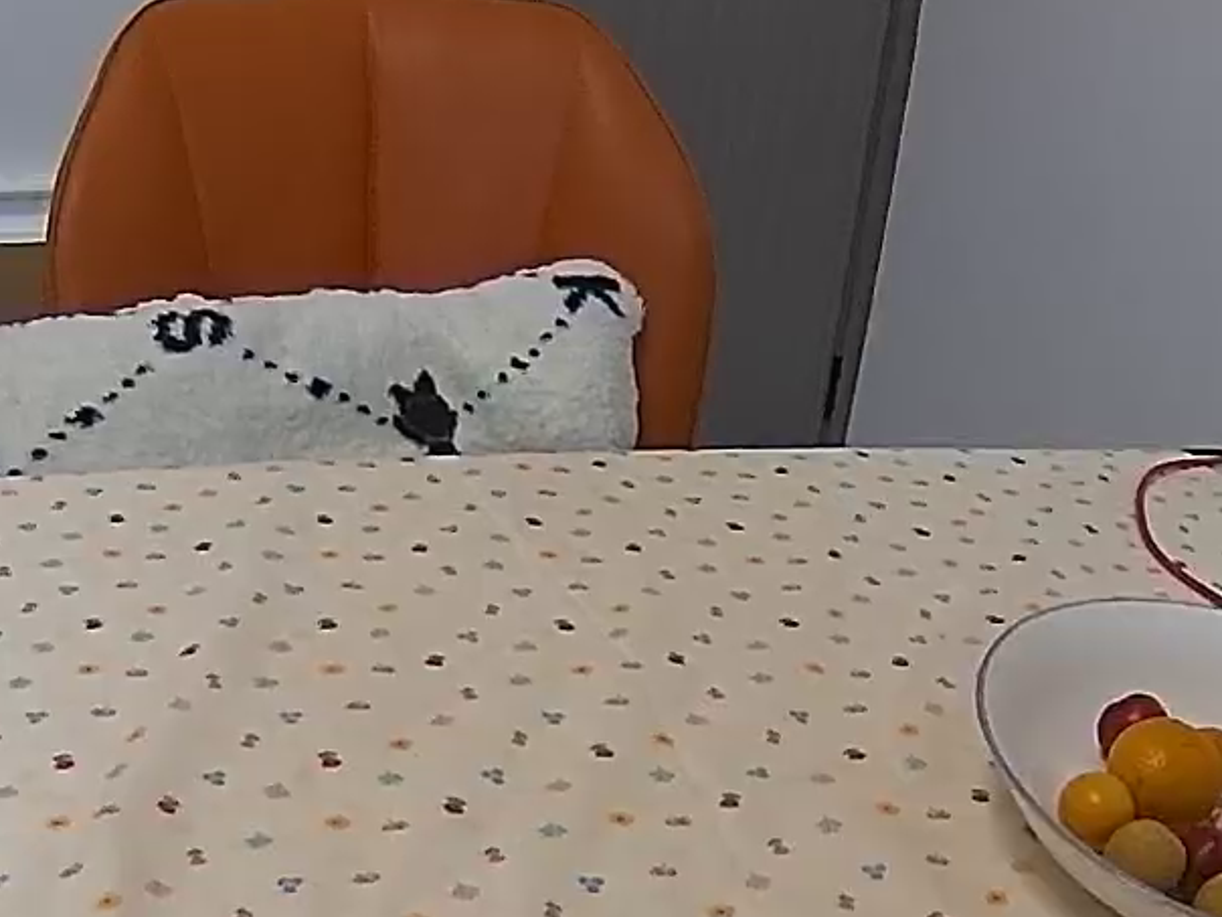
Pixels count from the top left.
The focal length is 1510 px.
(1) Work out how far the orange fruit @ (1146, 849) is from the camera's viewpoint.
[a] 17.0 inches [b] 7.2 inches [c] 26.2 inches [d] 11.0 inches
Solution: [a] 17.0 inches
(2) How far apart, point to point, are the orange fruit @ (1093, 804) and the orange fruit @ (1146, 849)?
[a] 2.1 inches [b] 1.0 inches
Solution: [b] 1.0 inches
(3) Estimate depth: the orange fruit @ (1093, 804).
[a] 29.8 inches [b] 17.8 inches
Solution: [b] 17.8 inches
